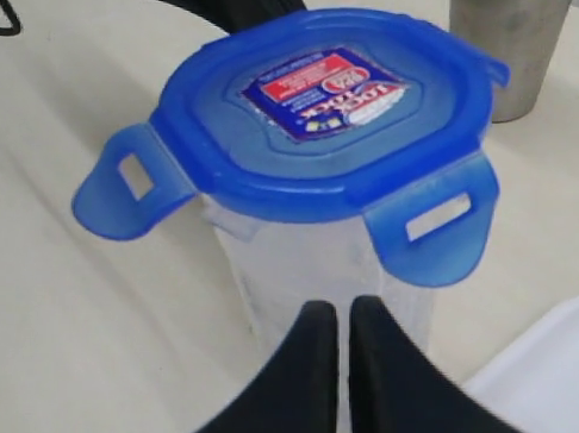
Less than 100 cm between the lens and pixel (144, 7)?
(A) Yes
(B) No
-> A
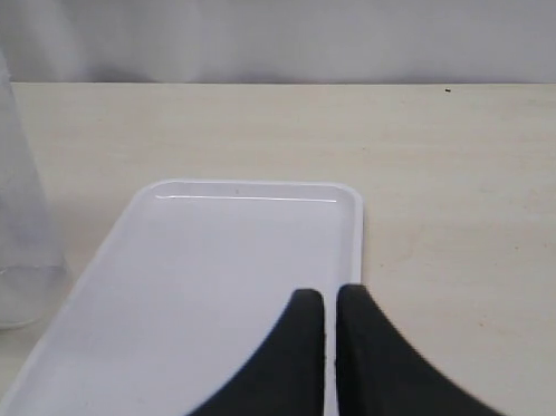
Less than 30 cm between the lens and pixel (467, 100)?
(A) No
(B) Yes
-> A
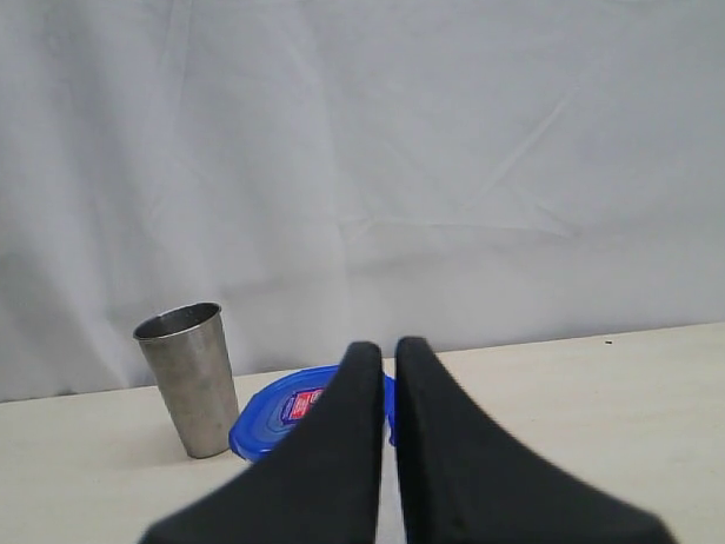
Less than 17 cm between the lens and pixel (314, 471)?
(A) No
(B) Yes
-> B
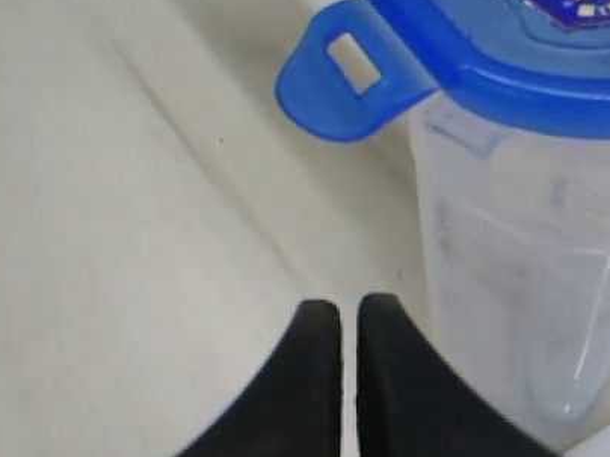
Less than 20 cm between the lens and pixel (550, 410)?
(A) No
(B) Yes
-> A
